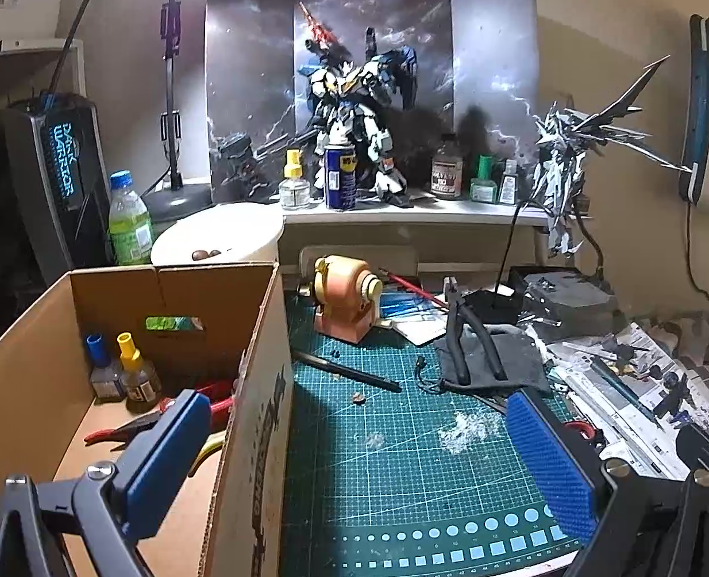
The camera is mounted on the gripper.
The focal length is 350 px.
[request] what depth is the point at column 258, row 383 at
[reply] 8.8 in
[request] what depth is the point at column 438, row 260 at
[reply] 24.2 in
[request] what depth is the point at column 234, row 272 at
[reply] 12.5 in
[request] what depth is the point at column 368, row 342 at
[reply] 18.1 in
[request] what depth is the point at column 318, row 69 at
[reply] 18.4 in
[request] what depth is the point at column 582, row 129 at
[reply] 14.6 in
